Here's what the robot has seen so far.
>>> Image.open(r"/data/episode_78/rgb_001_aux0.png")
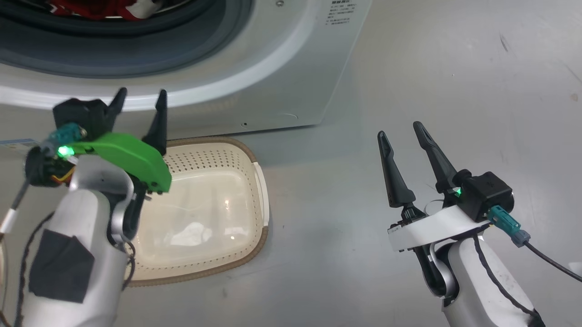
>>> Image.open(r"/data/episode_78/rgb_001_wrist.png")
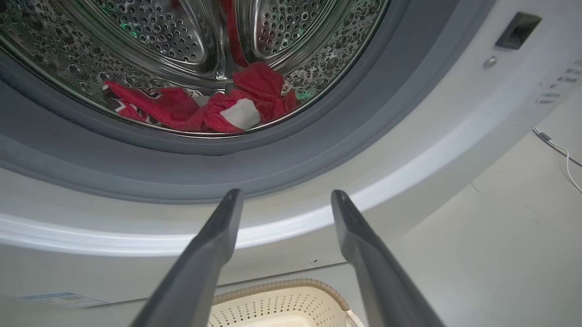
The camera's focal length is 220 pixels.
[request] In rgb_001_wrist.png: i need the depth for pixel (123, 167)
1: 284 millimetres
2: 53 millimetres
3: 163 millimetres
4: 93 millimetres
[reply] 3: 163 millimetres
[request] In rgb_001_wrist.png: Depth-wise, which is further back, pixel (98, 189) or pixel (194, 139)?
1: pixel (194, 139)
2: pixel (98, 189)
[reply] 1: pixel (194, 139)
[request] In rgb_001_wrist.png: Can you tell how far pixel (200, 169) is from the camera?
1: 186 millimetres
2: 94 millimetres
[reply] 1: 186 millimetres
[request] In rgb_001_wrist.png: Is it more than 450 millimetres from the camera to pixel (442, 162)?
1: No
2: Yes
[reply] 1: No
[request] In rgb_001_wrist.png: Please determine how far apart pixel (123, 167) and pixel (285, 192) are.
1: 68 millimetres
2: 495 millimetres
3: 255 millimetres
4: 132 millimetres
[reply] 4: 132 millimetres
